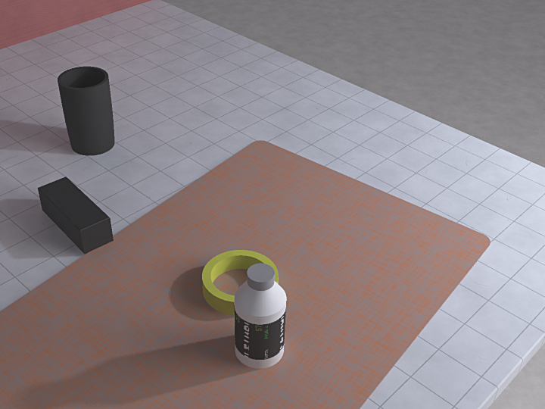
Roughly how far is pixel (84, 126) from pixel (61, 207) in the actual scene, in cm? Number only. 19.6
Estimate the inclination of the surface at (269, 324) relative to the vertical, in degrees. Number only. 0
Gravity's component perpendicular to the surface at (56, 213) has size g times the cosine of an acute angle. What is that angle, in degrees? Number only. 89
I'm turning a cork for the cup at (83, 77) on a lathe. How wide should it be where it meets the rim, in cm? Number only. 6.9
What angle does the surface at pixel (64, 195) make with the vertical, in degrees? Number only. 90
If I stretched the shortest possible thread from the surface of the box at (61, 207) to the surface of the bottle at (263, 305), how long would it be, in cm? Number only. 25.4
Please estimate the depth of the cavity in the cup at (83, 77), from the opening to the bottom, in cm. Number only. 11.7
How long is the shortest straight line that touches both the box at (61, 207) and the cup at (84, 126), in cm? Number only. 12.0
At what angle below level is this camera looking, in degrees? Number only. 37
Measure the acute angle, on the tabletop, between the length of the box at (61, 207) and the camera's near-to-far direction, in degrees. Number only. 42
